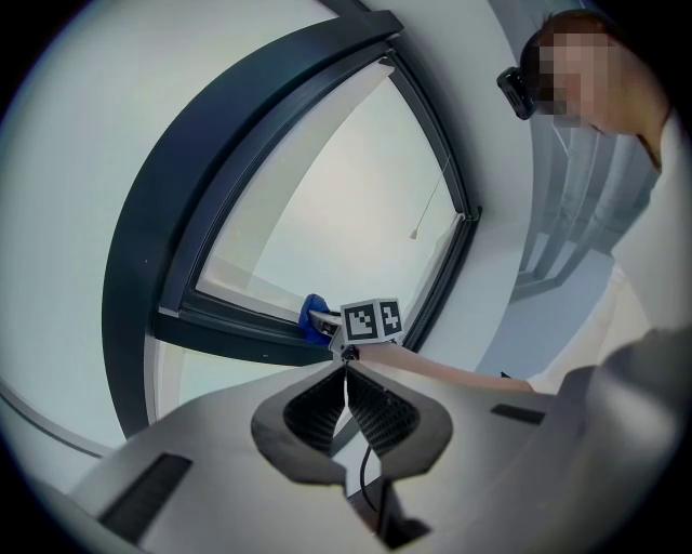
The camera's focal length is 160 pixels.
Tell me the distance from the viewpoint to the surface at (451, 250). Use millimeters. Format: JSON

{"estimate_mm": 709}

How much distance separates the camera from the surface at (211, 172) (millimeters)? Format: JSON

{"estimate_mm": 148}

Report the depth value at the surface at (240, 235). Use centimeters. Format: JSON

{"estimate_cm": 26.8}

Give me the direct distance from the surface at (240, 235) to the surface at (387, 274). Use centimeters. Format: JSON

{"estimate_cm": 44.3}

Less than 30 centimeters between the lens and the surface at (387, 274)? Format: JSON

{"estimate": false}

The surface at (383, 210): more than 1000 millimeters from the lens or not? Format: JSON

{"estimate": false}

